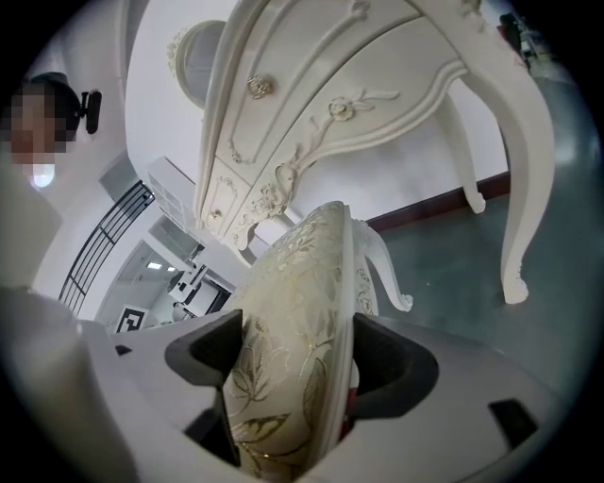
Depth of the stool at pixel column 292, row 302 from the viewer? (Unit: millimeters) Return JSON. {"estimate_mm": 82}
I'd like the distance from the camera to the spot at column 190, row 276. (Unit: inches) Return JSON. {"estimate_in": 42.9}
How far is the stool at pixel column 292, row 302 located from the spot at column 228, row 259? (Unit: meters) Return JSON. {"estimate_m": 1.421}
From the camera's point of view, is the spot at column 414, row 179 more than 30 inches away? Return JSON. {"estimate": false}
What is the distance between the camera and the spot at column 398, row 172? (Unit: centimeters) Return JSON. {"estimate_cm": 47.4}
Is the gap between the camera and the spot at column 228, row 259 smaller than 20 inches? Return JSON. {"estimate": false}
